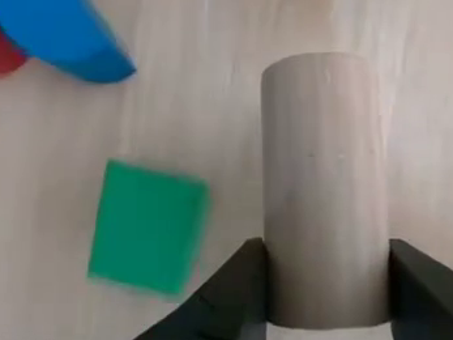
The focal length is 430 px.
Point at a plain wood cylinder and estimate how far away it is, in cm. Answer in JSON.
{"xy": [325, 221], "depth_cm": 9.0}
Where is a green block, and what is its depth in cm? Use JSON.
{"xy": [154, 203], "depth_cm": 12.7}
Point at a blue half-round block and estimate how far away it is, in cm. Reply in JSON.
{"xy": [50, 20], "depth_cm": 11.8}
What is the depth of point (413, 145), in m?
0.151
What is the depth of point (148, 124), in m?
0.148
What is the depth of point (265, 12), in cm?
15.0
